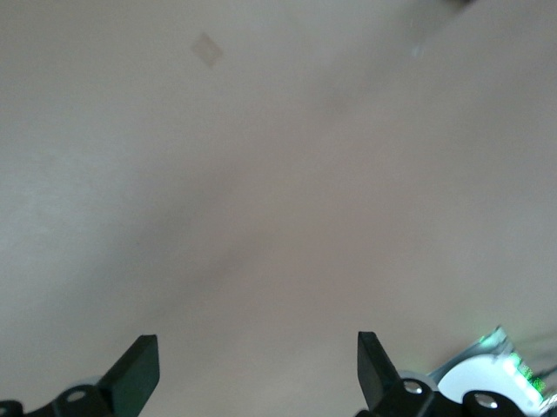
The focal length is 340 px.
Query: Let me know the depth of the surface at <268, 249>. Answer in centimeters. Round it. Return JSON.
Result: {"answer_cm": 47}
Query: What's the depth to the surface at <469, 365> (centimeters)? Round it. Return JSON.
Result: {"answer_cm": 60}
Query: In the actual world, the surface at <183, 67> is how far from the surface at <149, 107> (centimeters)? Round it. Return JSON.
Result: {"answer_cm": 6}
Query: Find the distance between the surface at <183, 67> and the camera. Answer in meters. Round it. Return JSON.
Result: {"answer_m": 0.37}
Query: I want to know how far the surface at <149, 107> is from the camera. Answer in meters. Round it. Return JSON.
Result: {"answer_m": 0.38}
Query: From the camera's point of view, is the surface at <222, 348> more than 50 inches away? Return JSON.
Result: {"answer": false}
